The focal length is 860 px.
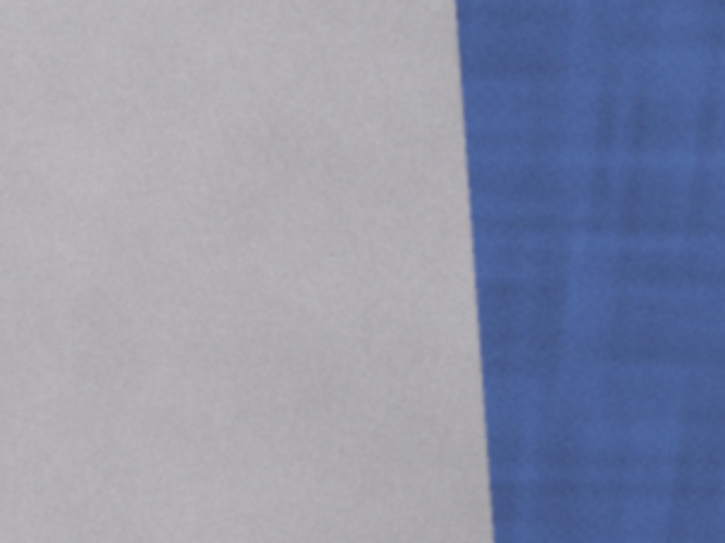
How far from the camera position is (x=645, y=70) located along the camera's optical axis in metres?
0.108

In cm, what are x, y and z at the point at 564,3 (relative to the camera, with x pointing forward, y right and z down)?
(10.6, 2.4, -3.2)

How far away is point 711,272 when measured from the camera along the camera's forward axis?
11.4cm

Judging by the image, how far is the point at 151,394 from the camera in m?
0.111

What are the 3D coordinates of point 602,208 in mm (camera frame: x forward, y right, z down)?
(111, 30, -8)

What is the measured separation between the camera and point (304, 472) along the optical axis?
11.5cm

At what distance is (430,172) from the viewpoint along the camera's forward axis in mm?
108

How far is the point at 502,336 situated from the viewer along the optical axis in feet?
0.373

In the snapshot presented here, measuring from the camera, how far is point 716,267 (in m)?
0.114

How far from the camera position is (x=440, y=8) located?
0.104 m

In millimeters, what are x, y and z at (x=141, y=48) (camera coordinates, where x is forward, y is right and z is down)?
(103, -27, -27)

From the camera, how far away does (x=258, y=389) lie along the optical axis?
0.112 m
